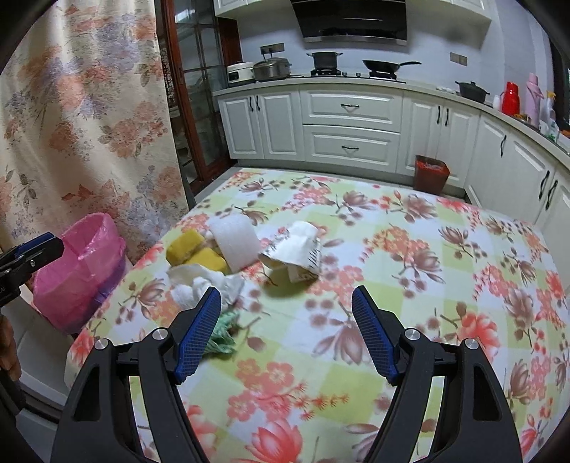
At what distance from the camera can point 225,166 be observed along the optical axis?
2.071 meters

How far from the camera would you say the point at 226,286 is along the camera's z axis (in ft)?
0.779

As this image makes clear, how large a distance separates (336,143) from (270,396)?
1.623 meters

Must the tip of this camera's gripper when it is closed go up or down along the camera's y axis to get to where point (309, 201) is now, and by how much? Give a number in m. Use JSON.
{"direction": "up", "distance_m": 0.098}

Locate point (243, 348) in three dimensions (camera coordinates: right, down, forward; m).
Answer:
(-0.045, 0.119, 0.207)

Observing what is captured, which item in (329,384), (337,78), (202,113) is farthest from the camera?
(202,113)

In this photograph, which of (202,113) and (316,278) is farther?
(202,113)

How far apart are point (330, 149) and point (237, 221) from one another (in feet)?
4.844

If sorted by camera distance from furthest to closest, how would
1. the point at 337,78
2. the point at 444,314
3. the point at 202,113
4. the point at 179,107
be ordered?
1. the point at 202,113
2. the point at 179,107
3. the point at 337,78
4. the point at 444,314

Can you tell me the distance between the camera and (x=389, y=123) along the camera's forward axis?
4.061 ft

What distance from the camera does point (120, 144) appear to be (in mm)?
424

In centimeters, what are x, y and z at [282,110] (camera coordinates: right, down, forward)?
(-3.1, -94.9, 148.8)

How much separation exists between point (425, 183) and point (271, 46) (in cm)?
185.2

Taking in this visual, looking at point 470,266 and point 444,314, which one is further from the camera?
point 470,266

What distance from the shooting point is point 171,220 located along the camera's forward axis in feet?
2.162

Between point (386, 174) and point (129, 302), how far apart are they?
5.590 feet

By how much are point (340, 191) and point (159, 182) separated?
0.530 m

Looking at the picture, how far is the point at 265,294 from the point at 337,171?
5.223 ft

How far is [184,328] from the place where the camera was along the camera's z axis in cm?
7.7

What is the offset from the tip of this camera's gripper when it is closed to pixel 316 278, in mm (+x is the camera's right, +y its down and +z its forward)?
(37, 17, 137)

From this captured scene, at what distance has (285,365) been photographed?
18.9 centimetres

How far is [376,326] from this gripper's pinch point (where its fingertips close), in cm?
6.1

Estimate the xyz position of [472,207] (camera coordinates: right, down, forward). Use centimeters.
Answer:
(38.7, -5.7, 33.2)

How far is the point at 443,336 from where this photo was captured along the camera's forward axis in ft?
0.582

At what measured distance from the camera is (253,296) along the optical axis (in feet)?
0.842

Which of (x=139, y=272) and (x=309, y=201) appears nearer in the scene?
(x=139, y=272)

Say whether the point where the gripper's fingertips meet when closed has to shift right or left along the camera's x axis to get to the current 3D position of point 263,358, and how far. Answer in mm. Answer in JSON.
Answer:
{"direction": "left", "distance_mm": 24}
